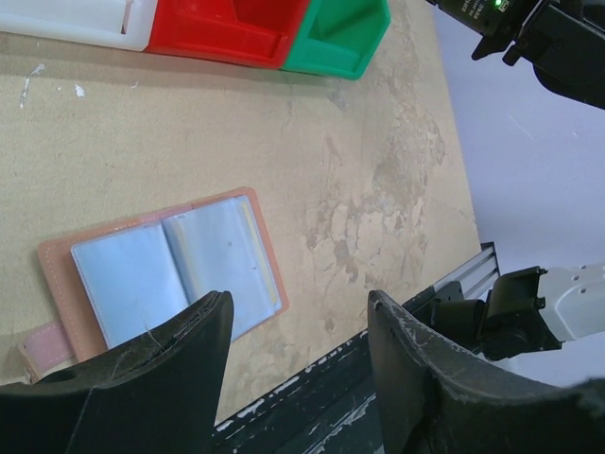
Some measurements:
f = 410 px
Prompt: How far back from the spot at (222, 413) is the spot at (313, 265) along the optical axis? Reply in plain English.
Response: With the spot at (222, 413) set to zero depth, the spot at (313, 265) sits at 90 millimeters.

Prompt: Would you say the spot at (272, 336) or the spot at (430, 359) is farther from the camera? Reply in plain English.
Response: Of the two, the spot at (272, 336) and the spot at (430, 359), the farther is the spot at (272, 336).

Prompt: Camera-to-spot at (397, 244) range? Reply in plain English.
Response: The distance from the camera to the spot at (397, 244) is 490 millimeters.

